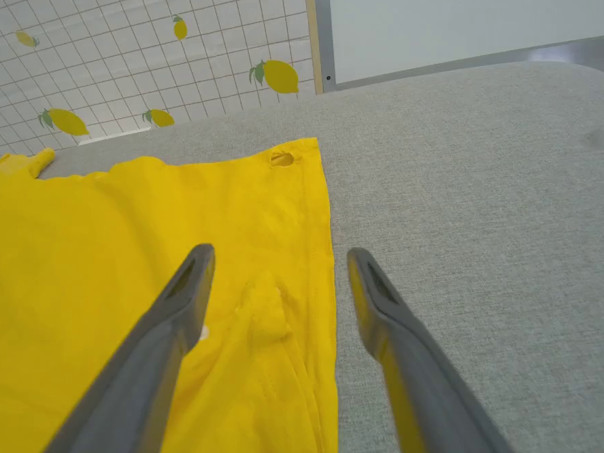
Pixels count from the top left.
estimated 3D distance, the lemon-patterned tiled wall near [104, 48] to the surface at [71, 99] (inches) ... 6.9
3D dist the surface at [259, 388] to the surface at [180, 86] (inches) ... 33.0
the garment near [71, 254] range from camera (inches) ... 9.4
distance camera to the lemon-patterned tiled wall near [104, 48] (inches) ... 29.0
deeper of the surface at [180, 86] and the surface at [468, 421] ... surface at [180, 86]
